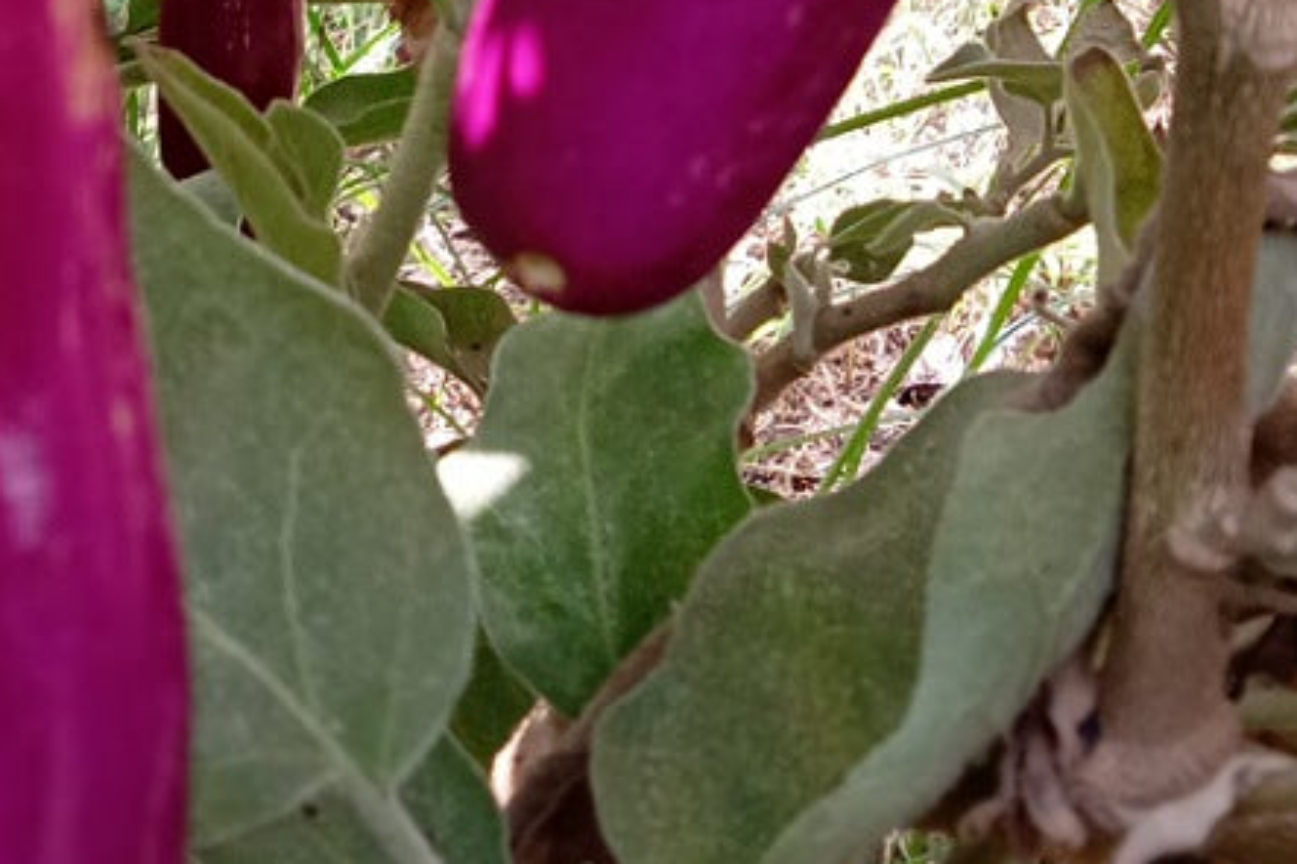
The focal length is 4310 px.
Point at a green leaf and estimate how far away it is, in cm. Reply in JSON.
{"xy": [294, 522], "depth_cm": 49.1}
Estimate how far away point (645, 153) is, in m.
0.400
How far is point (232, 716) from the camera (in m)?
0.493
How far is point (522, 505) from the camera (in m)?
0.610
